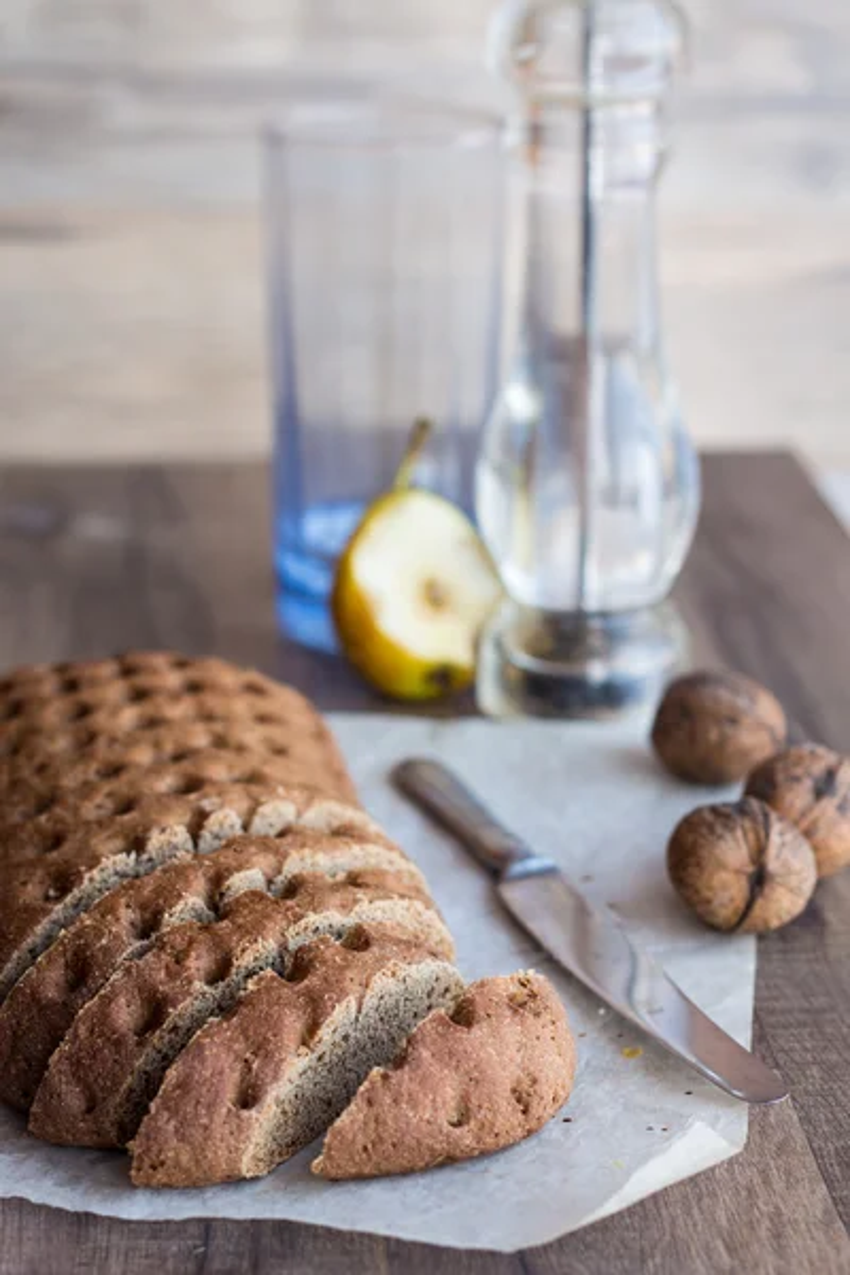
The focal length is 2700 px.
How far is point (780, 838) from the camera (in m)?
0.631
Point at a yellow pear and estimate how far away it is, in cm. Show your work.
Pixel: (413, 589)
Edge pixels: (413, 698), (419, 421)
Size in pixels = sqrt((419 - 413)^2 + (698 - 421)^2) = 277 px
Real size ≈ 7.6 cm
Distance = focal length * real size / size in pixels = 2700 * 7.6 / 277 = 74.1 cm
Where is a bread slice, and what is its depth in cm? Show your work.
Pixel: (196, 993)
Edge pixels: (30, 1116), (409, 878)
Size in pixels = sqrt((409 - 30)^2 + (1116 - 878)^2) = 448 px
Real size ≈ 9.2 cm
Distance = focal length * real size / size in pixels = 2700 * 9.2 / 448 = 55.4 cm
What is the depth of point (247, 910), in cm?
57.6
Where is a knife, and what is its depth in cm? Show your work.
Pixel: (589, 938)
Edge pixels: (402, 763), (780, 1099)
Size in pixels = sqrt((780 - 402)^2 + (1099 - 763)^2) = 506 px
Real size ≈ 11.8 cm
Distance = focal length * real size / size in pixels = 2700 * 11.8 / 506 = 63.0 cm
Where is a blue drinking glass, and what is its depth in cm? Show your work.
Pixel: (372, 319)
Edge pixels: (321, 647), (411, 107)
Size in pixels = sqrt((411 - 321)^2 + (647 - 107)^2) = 547 px
Real size ≈ 15.7 cm
Distance = focal length * real size / size in pixels = 2700 * 15.7 / 547 = 77.5 cm
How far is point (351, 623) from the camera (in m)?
0.744
